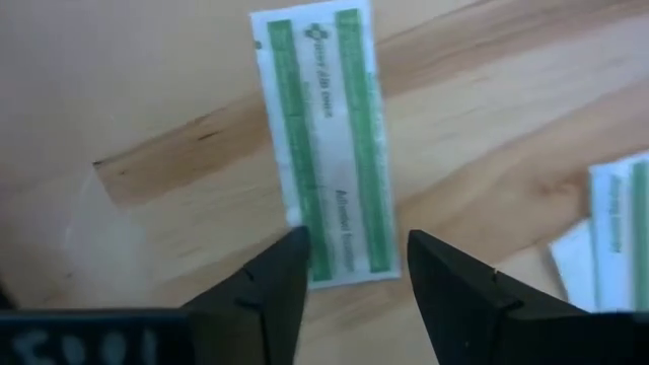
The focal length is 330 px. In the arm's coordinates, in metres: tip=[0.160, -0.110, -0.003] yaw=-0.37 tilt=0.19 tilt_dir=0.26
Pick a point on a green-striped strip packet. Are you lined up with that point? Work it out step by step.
Green-striped strip packet: pixel (330, 142)
Where the gripper would land: (356, 240)
Gap right in the picture: about -0.009 m
Gap up in the picture: about 0.033 m
Picture right, in the arm's axes = (cos(yaw), sin(yaw)) = (cos(-0.37), sin(-0.37)) = (0.932, -0.362)
Picture up, in the arm's axes = (-sin(yaw), cos(yaw)) = (0.362, 0.932)
Move = gap right * picture right + gap up * picture up = -0.009 * (0.932, -0.362) + 0.033 * (0.362, 0.932) = (0.004, 0.034) m
New position = tip + move = (0.160, -0.110) + (0.004, 0.034) = (0.164, -0.076) m
Length of the move = sqrt(0.004^2 + 0.034^2) = 0.034 m
Lined up (within 0.02 m)? 0.034 >= 0.02, so no
